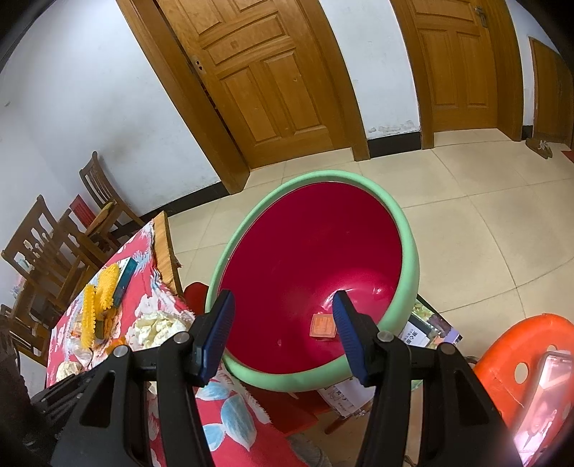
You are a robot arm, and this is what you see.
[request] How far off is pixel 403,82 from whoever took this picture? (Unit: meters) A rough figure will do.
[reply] The camera's distance to pixel 403,82 comes out to 0.8 meters.
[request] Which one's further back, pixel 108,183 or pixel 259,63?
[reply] Of pixel 108,183 and pixel 259,63, the one with the larger depth is pixel 108,183.
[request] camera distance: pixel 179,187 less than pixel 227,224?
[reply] Nope.
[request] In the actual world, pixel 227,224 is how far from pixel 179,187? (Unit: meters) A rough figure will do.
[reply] The direct distance between pixel 227,224 and pixel 179,187 works out to 0.6 meters.
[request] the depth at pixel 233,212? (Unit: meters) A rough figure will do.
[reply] The camera's distance to pixel 233,212 comes out to 1.4 meters.
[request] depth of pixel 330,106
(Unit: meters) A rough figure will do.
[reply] Pixel 330,106 lies at roughly 1.2 meters from the camera.
